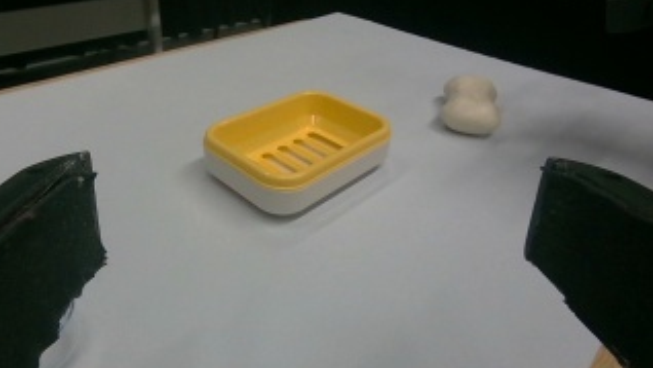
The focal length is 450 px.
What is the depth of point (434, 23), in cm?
102.0
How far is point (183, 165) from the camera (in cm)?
35.4
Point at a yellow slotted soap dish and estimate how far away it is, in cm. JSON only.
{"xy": [298, 151], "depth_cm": 35.7}
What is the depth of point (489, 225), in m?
0.30
